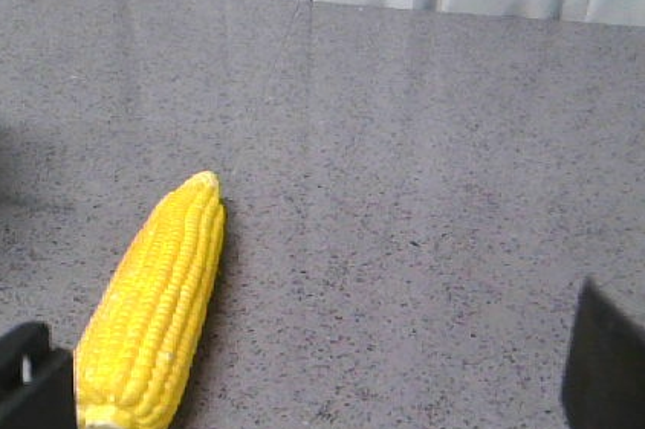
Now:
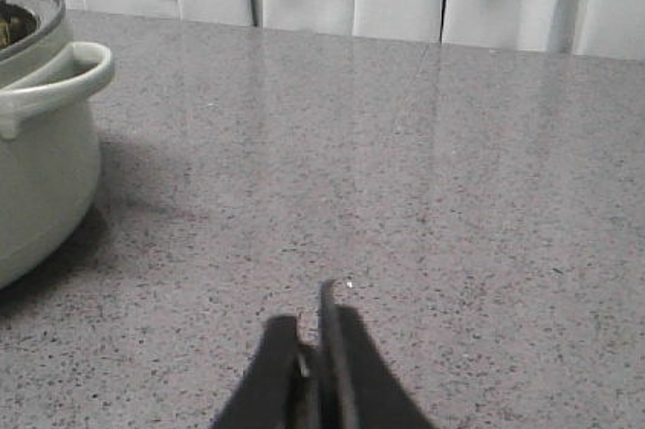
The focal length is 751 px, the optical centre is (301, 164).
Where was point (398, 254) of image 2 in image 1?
[266, 236]
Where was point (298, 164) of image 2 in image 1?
[167, 142]
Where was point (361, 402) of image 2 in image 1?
on the gripper
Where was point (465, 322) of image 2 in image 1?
[328, 304]
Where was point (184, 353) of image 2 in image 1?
hidden
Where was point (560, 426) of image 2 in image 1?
[411, 402]
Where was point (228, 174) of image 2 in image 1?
[94, 157]
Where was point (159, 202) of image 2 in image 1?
[20, 193]
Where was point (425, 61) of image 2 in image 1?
[296, 22]
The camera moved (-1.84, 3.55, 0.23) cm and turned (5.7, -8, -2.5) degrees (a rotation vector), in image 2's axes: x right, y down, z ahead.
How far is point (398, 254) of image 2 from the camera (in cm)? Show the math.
Same point in image 1: (266, 236)
Lens distortion: small
Without the rotation = (266, 236) rotated by (-5.7, 8, 2.5) degrees = (367, 313)
Shift in y = 313 - 254 = 59 px
Pixels from centre = 313 - 164 = 149 px
Depth = (focal length · move down - pixels from centre · move ahead) / shift = (751 · 3.55 - 149 · 0.23) / 59 = (2666.05 - 34.27) / 59 = 2631.78 / 59 = 44.6 cm
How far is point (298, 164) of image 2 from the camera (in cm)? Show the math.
Same point in image 1: (167, 142)
Lens distortion: small
Without the rotation = (167, 142) rotated by (-5.7, 8, 2.5) degrees = (273, 213)
Shift in y = 213 - 164 = 49 px
Pixels from centre = 213 - 164 = 49 px
Depth = (focal length · move down - pixels from centre · move ahead) / shift = (751 · 3.55 - 49 · 0.23) / 49 = (2666.05 - 11.27) / 49 = 2654.78 / 49 = 54.2 cm
